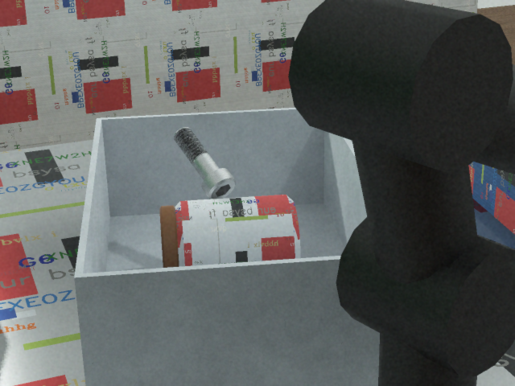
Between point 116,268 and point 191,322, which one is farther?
point 116,268

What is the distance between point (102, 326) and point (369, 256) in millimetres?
243

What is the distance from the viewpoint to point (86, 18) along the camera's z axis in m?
1.459

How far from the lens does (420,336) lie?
52.4cm

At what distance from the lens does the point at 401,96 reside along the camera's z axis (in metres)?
0.435

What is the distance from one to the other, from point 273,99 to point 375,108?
1.182 m

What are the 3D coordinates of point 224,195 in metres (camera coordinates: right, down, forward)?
(-0.033, 0.003, 0.909)

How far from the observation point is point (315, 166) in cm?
107.4

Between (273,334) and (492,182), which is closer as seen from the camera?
(273,334)

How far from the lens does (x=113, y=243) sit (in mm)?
1003

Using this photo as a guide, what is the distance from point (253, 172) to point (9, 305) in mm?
321

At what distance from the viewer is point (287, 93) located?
162.9cm

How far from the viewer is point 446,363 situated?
52.1 centimetres

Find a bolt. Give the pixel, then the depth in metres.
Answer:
(205, 166), 0.903 metres

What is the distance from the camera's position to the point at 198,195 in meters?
1.070

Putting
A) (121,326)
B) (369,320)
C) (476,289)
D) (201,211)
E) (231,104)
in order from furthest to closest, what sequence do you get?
(231,104) → (201,211) → (121,326) → (369,320) → (476,289)

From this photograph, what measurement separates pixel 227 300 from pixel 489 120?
29.1 centimetres

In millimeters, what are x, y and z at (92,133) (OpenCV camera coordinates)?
(-271, -97, 1530)
